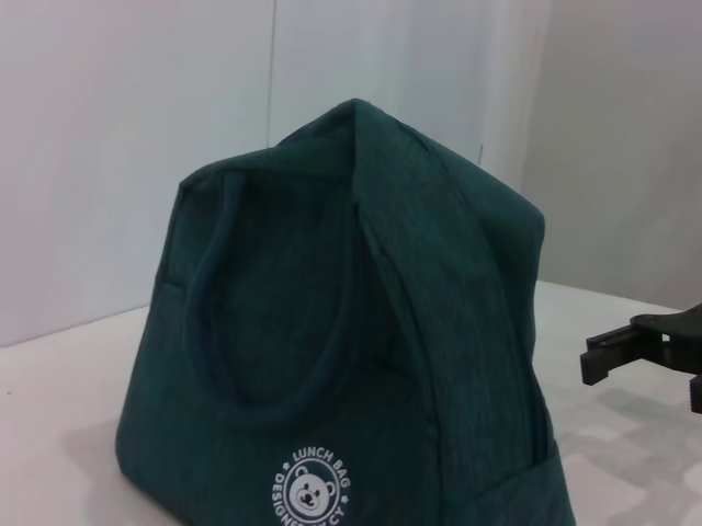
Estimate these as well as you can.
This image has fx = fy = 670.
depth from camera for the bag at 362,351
The range from the camera to the bag at 362,351 is 28.3 centimeters.
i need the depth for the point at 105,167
The depth of the point at 105,167 is 54.6 centimeters.
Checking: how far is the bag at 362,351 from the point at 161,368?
The bag at 362,351 and the point at 161,368 are 11.7 centimeters apart.
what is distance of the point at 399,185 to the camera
The range from the camera to the point at 399,185 is 28.4 centimeters.
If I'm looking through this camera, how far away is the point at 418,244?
In this image, the depth of the point at 418,244 is roughly 27.8 centimeters.
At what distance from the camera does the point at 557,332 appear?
The image puts the point at 557,332 at a depth of 69.9 centimeters.
